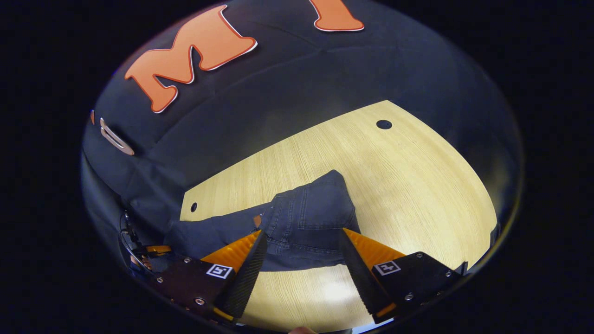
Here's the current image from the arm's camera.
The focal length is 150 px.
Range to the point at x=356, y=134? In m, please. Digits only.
0.448
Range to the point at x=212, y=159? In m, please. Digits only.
0.526
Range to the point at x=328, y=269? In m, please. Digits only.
0.252
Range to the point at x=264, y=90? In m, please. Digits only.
0.346
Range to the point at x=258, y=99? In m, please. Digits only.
0.369
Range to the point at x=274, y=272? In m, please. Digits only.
0.285
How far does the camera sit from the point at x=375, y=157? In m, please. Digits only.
0.370
